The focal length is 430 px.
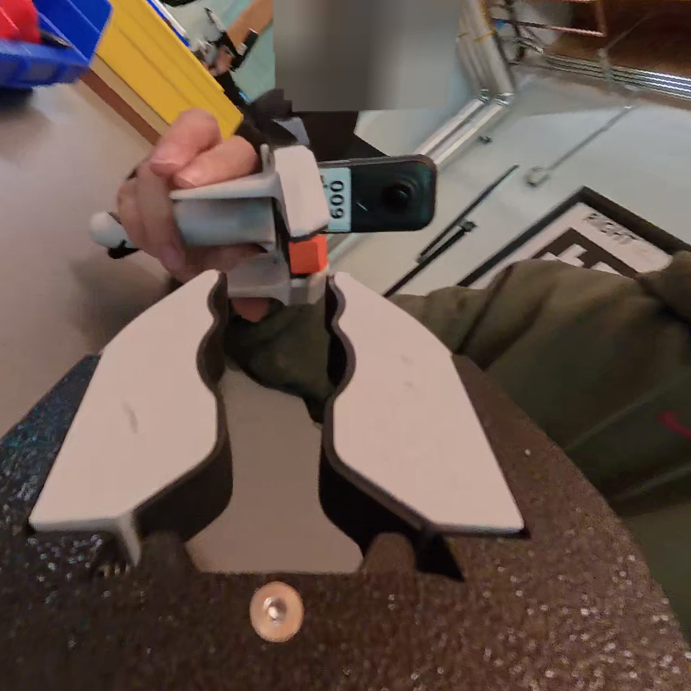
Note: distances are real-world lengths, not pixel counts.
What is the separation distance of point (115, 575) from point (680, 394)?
0.40 m

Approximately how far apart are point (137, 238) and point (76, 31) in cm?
29.6

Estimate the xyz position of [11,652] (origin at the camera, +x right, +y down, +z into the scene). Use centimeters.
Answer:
(-3.5, 3.2, 4.3)

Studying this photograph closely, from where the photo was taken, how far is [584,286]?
438 mm

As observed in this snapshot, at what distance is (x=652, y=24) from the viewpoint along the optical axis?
330.3 centimetres

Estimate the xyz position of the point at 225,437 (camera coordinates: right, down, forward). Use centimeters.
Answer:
(-2.1, 1.6, 7.4)

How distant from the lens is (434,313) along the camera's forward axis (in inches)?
18.24

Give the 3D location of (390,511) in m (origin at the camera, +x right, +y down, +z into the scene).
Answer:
(0.006, 0.024, 0.069)

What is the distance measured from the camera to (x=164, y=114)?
2.171 feet

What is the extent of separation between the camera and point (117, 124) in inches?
19.18

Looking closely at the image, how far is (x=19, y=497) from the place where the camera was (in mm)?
60

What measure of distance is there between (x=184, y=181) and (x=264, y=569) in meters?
0.19

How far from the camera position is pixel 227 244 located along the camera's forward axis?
21.9 centimetres

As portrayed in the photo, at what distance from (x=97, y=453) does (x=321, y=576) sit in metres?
0.04

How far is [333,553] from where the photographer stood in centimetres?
29.0

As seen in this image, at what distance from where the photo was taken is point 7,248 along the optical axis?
0.645 ft

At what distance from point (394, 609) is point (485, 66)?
4.47 meters
